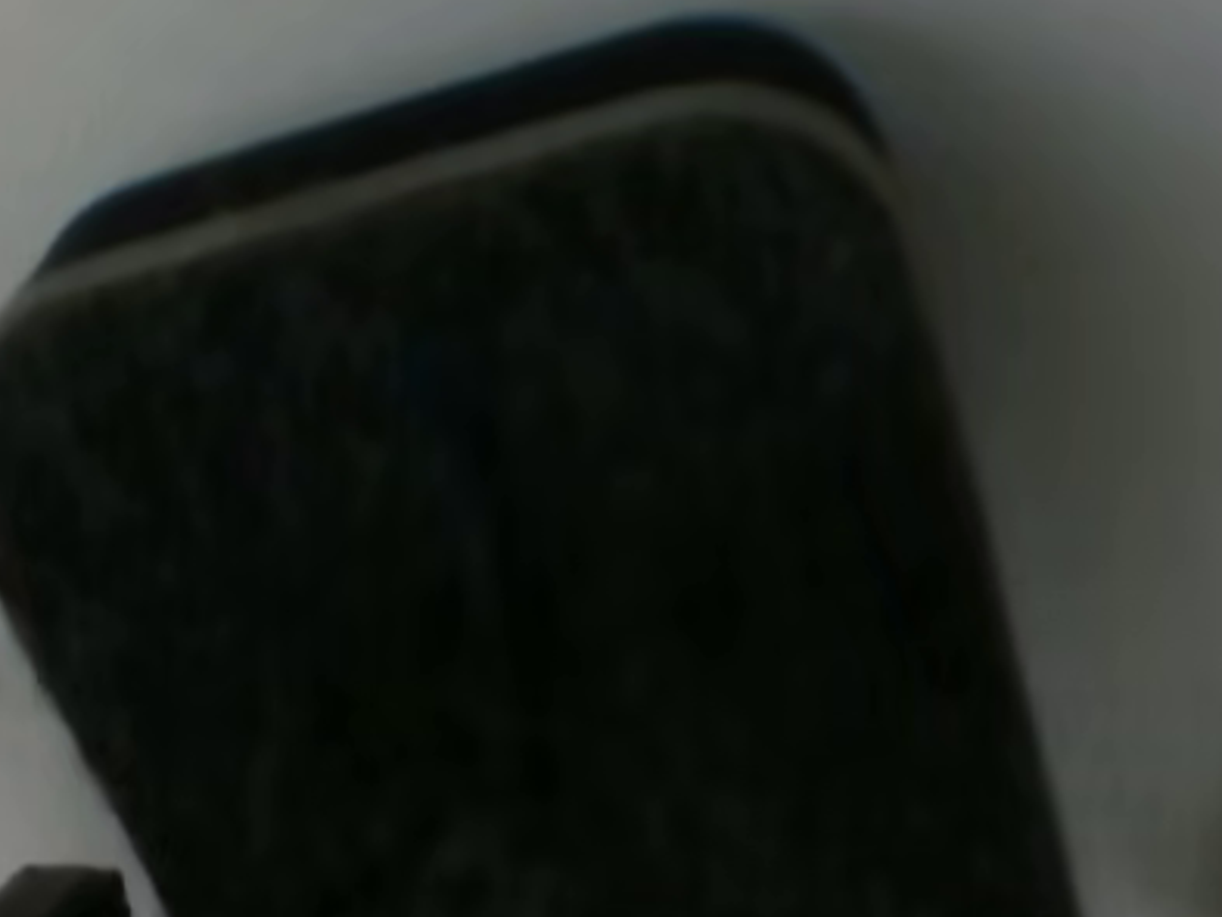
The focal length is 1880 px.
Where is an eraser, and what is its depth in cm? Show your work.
Location: (542, 682)
Edges: (110, 799), (997, 577)
Span in the image = sqrt((997 - 110)^2 + (799 - 577)^2) = 914 px
Actual span: about 4.6 cm
Depth = focal length * actual span / span in the image = 1880 * 4.6 / 914 = 9.5 cm
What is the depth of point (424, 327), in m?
0.087
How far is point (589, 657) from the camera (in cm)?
9.4
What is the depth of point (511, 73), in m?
0.100
